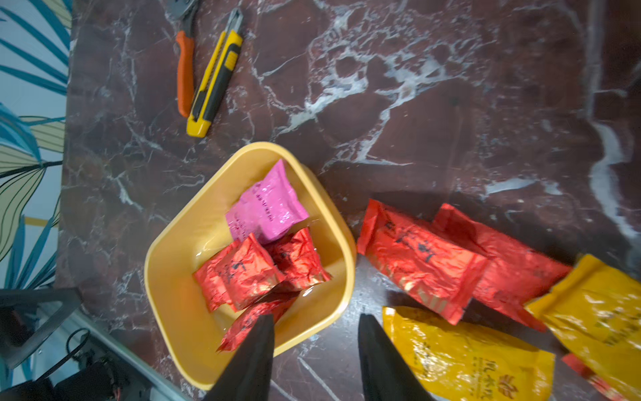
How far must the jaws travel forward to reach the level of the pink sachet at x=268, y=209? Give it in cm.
Projected onto the approach axis, the distance from the fingertips to the pink sachet at x=268, y=209 comes to 12.0 cm.
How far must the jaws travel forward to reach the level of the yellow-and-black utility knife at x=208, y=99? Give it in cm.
Projected onto the approach axis, the distance from the fingertips to the yellow-and-black utility knife at x=208, y=99 comes to 24.9 cm.
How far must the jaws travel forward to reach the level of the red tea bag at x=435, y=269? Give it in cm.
Projected onto the approach axis, the distance from the fingertips to the red tea bag at x=435, y=269 comes to 7.3 cm.
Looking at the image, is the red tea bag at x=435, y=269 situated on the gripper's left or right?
To reach the red tea bag at x=435, y=269, the hand has to go right.
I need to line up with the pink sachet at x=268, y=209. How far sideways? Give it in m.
The off-center distance of the pink sachet at x=268, y=209 from the gripper centerline is 0.045 m to the left.
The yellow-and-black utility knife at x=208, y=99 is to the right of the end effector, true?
nope
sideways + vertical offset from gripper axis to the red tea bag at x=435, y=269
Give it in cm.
Aligning the claw with the red tea bag at x=435, y=269 in the gripper frame takes 9.4 cm to the right and 3.8 cm down.
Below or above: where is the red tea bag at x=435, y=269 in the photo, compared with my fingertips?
The red tea bag at x=435, y=269 appears above the fingertips in the photo.
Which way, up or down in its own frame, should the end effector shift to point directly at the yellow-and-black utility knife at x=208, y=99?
In the gripper's frame, pointing straight at the yellow-and-black utility knife at x=208, y=99 requires the gripper to move up.
